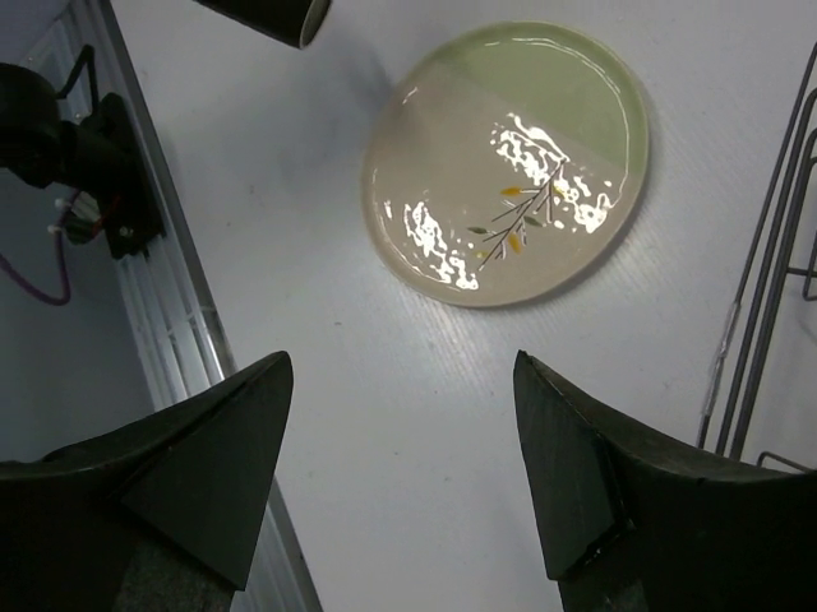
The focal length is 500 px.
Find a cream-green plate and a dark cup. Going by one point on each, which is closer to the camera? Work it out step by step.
Cream-green plate: at (508, 152), depth ≈ 36.1 cm
Dark cup: at (294, 22), depth ≈ 29.9 cm
Comparison: 29.9 < 36.1
Closer to the camera: dark cup
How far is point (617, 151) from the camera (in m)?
0.33
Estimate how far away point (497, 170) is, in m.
0.36
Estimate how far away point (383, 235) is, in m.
0.39
